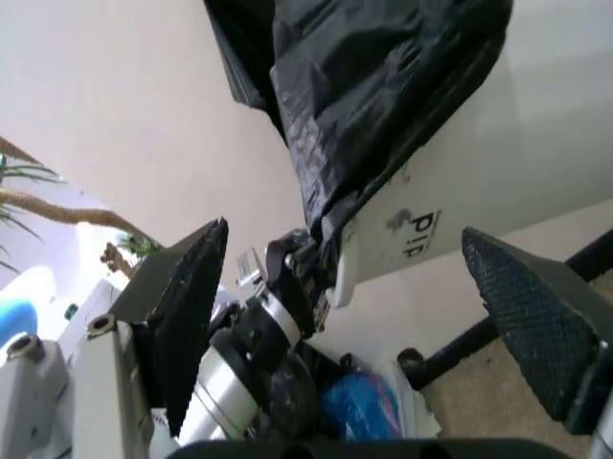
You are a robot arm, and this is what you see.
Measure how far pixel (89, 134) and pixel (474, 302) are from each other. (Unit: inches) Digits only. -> 34.7
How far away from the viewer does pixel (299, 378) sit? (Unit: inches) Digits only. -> 32.1
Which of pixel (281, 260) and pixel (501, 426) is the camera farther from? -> pixel (501, 426)
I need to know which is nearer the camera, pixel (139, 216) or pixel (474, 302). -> pixel (474, 302)
